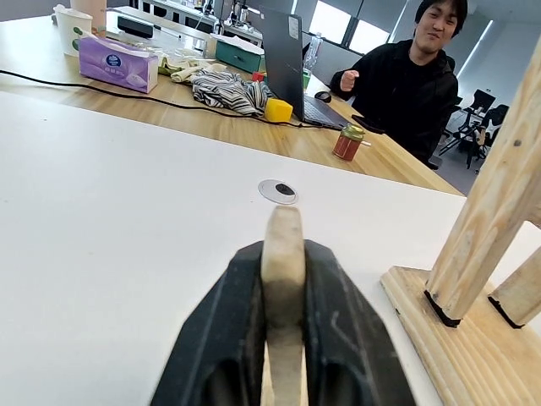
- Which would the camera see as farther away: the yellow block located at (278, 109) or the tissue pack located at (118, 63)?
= yellow block
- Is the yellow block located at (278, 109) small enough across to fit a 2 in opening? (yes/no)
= no
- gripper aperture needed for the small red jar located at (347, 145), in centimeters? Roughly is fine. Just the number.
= 5
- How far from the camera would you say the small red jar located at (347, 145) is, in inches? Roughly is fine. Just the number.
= 22
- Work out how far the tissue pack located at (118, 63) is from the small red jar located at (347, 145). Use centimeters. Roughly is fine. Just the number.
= 48
